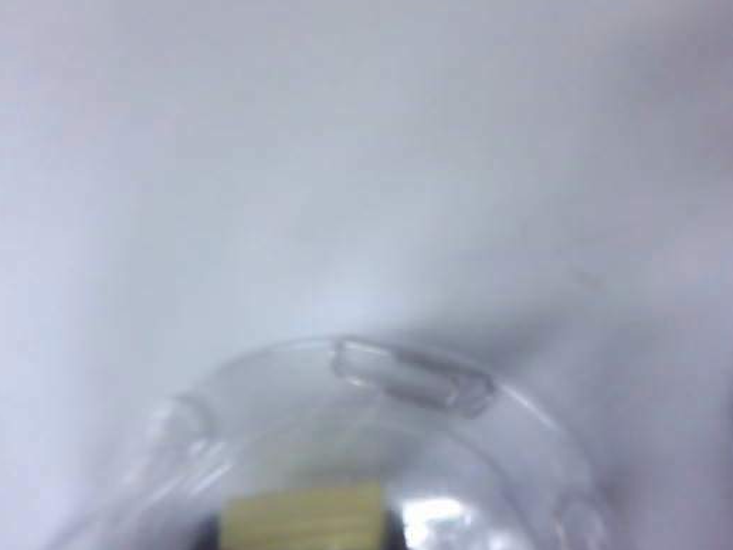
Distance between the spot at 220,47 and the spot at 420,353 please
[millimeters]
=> 58
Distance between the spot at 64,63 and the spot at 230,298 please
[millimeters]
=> 44
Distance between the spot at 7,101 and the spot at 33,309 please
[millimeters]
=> 34
